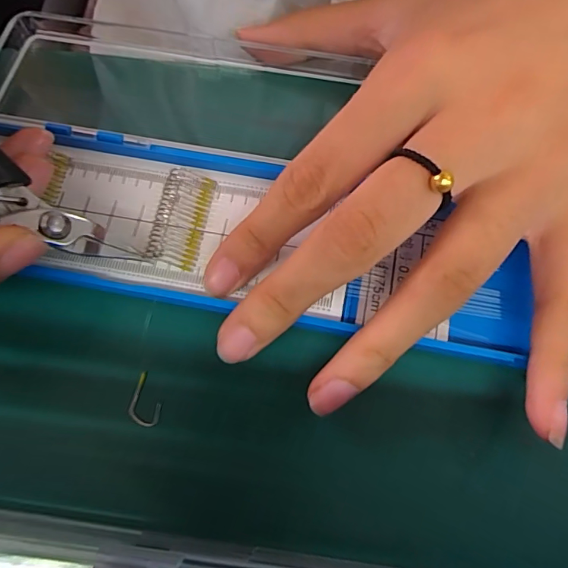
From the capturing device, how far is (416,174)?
0.118 metres

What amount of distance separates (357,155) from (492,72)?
3.9cm

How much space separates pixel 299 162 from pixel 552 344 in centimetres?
8.8

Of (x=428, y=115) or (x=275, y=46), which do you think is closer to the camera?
(x=428, y=115)

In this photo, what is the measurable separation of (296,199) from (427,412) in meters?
0.077

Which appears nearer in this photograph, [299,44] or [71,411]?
[71,411]

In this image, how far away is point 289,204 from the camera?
138mm

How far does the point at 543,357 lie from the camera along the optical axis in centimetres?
12.8

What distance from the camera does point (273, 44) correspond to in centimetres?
18.1

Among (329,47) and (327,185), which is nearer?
(327,185)

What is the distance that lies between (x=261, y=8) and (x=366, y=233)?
5.11 inches

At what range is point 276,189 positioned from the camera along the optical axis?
14.1 centimetres

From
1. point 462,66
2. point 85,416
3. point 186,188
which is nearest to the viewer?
point 462,66

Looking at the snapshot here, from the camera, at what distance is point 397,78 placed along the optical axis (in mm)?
123

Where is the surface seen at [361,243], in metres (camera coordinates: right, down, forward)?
(0.020, -0.010, 0.120)

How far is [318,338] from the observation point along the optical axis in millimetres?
150

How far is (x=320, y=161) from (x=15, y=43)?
0.149 metres

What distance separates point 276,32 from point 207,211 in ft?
0.252

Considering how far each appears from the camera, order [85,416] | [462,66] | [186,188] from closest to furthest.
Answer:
[462,66] → [85,416] → [186,188]

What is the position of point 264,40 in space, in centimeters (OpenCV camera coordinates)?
(-0.8, -9.6, 18.1)

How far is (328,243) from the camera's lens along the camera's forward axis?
0.401ft

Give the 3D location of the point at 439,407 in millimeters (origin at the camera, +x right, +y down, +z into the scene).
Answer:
(48, 38, 143)

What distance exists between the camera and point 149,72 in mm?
255
